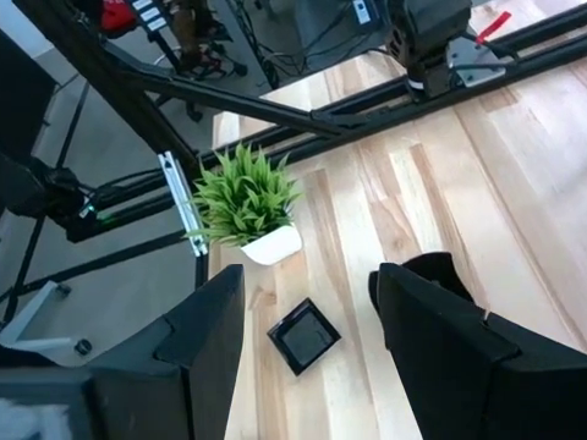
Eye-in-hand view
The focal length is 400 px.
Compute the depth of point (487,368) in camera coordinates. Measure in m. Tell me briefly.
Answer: 0.06 m, roughly.
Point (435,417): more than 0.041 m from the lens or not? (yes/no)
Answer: Yes
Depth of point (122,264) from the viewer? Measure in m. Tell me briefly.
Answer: Around 1.87 m.
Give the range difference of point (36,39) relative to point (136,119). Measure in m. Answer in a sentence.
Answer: My estimate is 2.70 m.
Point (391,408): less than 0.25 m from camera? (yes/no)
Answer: No
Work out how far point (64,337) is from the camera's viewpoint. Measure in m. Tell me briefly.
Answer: Looks like 1.75 m.
